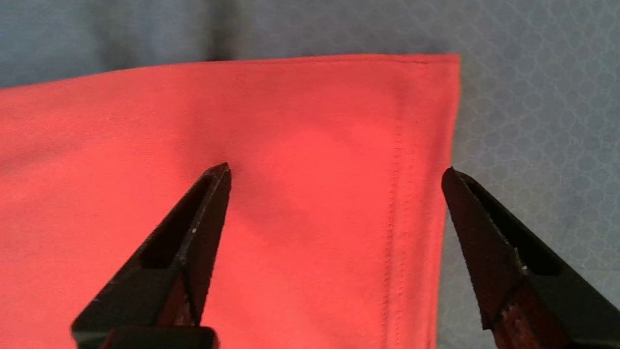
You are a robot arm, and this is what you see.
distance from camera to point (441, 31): 122 mm.
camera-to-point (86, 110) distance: 126 mm.
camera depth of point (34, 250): 143 mm.
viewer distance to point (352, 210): 140 mm.
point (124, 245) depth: 142 mm.
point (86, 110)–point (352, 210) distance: 119 mm.
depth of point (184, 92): 125 mm.
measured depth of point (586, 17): 120 mm.
